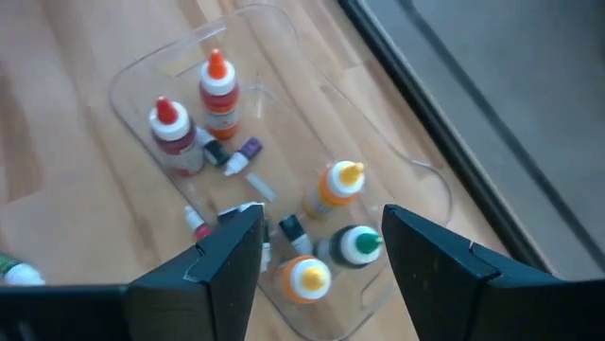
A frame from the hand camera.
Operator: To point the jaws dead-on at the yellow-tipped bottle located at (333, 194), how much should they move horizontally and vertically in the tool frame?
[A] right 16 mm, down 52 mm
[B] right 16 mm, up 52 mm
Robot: [A] right 16 mm, down 52 mm
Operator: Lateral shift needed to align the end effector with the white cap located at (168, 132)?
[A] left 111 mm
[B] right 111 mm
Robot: [A] left 111 mm
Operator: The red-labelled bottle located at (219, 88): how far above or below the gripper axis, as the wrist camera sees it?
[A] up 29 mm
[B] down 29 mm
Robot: [A] up 29 mm
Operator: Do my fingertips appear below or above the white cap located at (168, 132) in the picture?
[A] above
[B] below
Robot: [B] below
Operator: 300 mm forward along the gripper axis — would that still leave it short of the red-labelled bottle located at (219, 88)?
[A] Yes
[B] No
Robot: [B] No
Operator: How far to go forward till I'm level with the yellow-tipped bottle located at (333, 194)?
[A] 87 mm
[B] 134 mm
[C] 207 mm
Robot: [B] 134 mm
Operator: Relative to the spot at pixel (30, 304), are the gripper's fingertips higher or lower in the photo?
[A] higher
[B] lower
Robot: [A] higher
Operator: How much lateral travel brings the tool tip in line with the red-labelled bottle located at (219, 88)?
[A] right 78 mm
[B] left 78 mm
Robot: [B] left 78 mm
